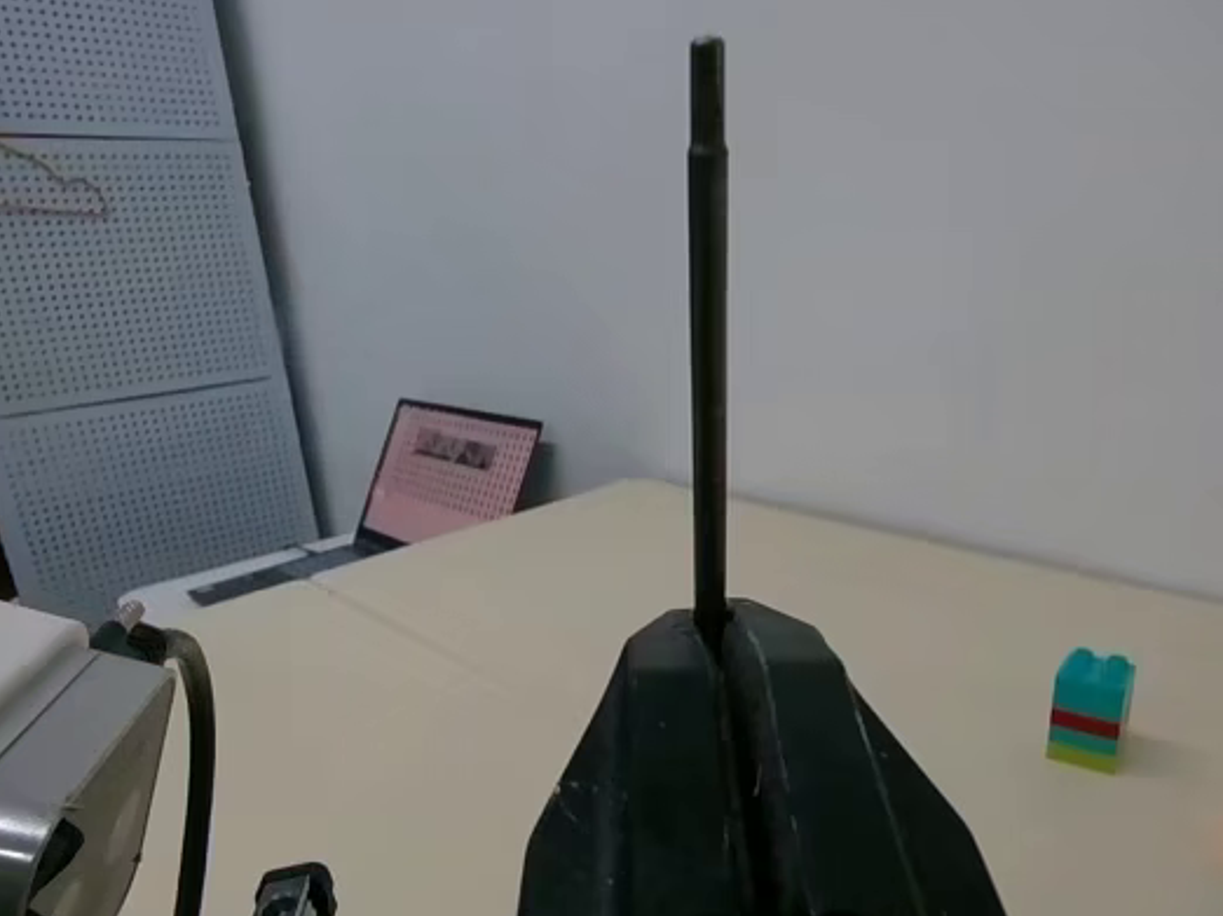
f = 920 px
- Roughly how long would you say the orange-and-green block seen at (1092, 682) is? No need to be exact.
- 2 inches.
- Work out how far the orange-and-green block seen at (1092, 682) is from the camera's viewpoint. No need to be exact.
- 17 inches.
